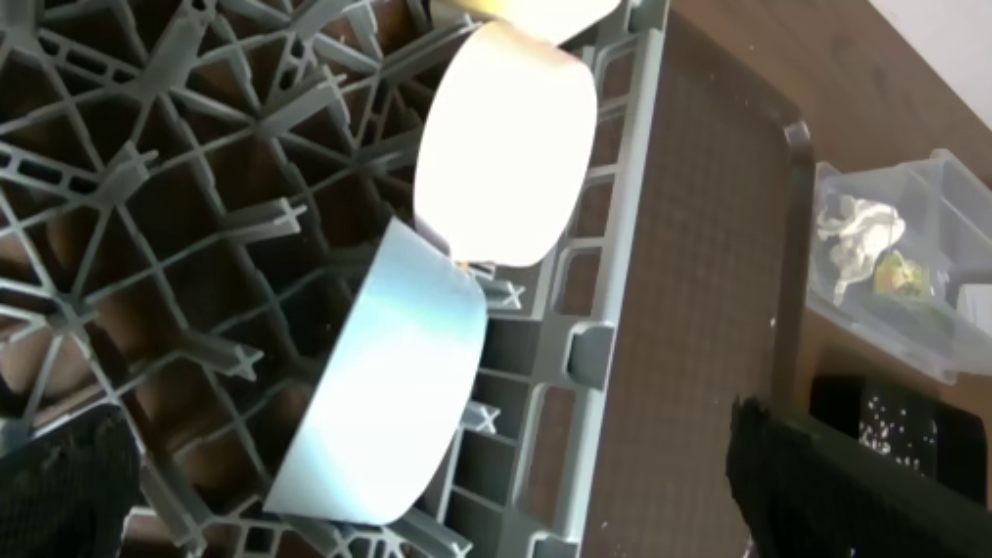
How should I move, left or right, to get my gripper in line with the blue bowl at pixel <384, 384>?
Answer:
It's left for the blue bowl at pixel <384, 384>.
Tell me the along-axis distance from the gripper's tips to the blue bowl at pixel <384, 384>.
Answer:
Estimated 85 mm.
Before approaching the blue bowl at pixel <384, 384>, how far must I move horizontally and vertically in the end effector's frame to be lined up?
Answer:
Move the gripper 12 mm to the left and 66 mm down.
